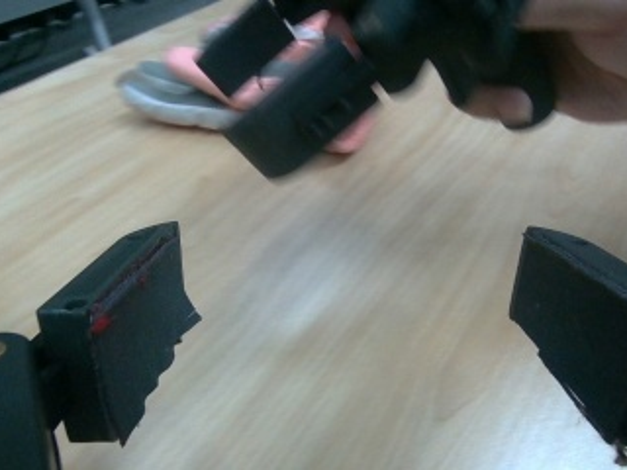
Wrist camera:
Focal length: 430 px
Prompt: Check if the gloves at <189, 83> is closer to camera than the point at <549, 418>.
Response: no

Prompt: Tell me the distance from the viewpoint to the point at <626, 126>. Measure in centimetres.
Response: Its depth is about 37.5 cm.

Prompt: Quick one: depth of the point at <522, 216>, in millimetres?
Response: The camera is 299 mm from the point at <522, 216>.

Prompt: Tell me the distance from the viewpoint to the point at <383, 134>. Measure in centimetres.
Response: 36.5 cm from the camera.

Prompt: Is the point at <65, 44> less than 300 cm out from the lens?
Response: yes

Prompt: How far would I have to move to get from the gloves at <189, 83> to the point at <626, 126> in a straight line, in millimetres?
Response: Straight line: 384 mm.

